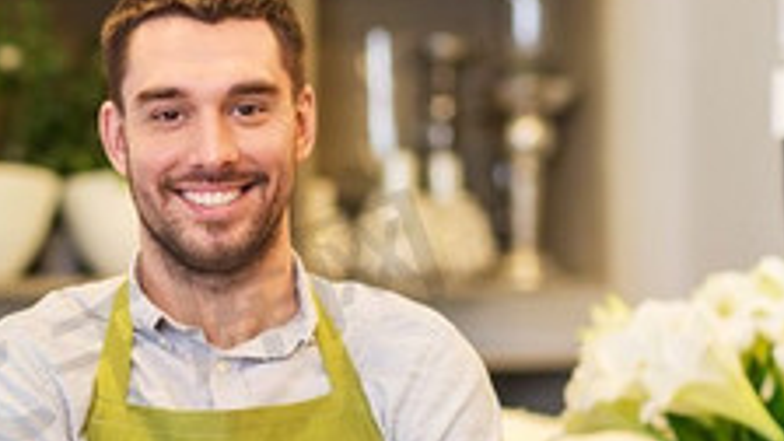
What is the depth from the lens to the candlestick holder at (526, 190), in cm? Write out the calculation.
Edges: (533, 68), (533, 290)
True span across the view ≈ 38.3 cm
Span in pixels = 290 − 68 = 222 px
Focal length ≈ 3700 px
Distance = focal length × true span / span in pixels = 3700 × 38.3 / 222 = 638.3 cm
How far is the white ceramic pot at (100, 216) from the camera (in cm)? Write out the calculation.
Edges: (88, 171), (114, 275)
True span across the view ≈ 17.2 cm
Span in pixels = √((114 − 88)² + (275 − 171)²) = 107 px
Distance = focal length × true span / span in pixels = 3700 × 17.2 / 107 = 594.8 cm
